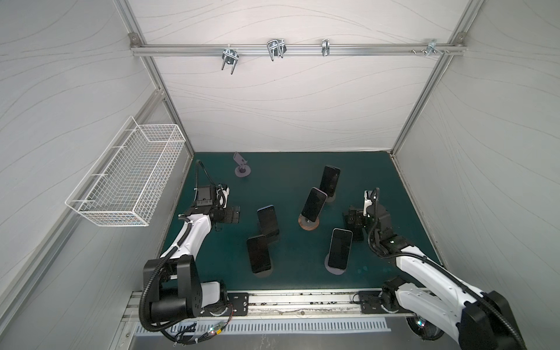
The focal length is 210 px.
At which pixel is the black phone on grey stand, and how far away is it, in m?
(351, 222), 0.814 m
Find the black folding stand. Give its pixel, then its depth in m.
(274, 237), 0.884 m
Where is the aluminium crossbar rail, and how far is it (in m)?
(290, 49), 0.810 m
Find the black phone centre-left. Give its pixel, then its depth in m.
(267, 216), 0.823 m
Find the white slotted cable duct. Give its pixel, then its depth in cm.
(193, 325), 73.2 cm
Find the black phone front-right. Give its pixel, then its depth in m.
(340, 250), 0.783 m
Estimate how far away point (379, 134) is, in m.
1.20
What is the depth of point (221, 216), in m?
0.77
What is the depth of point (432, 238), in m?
0.97
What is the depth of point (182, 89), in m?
0.97
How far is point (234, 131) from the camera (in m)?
1.17
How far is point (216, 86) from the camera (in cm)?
96.6
